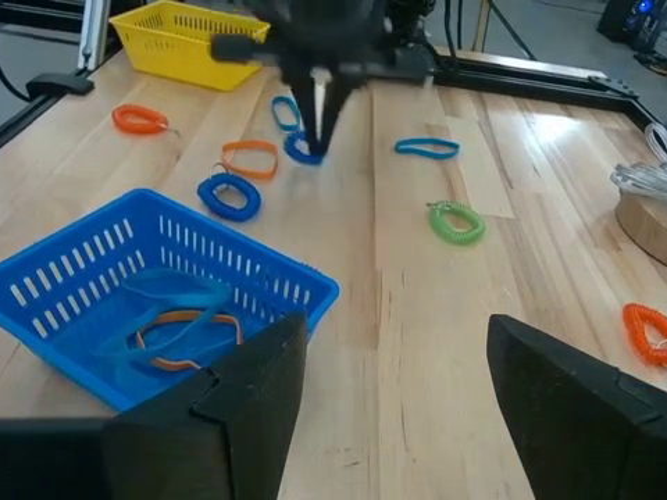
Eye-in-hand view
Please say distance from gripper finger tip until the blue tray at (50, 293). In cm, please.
The gap is 23.6cm.
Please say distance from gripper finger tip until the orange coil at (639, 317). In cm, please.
The gap is 30.7cm.
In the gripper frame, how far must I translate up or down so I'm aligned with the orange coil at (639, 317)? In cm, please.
Shift 11.1cm down.
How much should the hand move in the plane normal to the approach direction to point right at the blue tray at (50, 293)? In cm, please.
You'd move 18.8cm left and 5.5cm down.
